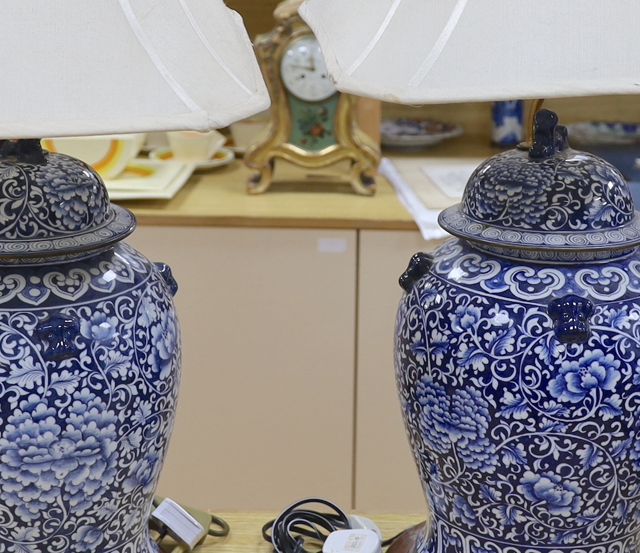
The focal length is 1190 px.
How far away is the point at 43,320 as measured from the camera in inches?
33.3

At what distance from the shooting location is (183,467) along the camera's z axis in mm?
2108

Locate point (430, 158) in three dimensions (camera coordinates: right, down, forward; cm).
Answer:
(22, -24, 243)

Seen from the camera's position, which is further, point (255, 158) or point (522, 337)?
point (255, 158)

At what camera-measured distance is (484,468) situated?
92 cm

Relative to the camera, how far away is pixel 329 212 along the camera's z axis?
2.01 m

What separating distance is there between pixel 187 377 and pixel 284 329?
20 centimetres

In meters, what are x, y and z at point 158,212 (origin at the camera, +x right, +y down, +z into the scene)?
(-0.27, -0.11, 1.98)

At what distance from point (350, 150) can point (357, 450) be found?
0.52 metres

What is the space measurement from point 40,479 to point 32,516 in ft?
0.13

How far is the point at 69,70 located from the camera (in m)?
0.70

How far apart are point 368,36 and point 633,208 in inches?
10.3

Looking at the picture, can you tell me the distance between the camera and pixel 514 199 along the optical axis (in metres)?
0.92

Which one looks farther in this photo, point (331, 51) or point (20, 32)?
point (331, 51)

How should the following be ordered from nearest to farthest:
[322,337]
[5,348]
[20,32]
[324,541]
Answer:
[20,32] → [5,348] → [324,541] → [322,337]

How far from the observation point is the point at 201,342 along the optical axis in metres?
2.04

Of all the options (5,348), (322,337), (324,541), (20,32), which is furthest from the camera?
(322,337)

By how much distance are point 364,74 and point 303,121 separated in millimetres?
1288

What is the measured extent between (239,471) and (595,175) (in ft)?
4.29

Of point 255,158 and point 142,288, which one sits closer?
point 142,288

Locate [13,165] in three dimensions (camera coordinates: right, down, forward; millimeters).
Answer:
(-234, -85, 901)

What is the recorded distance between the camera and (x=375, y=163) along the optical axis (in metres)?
2.12

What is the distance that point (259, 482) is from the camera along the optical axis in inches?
83.4
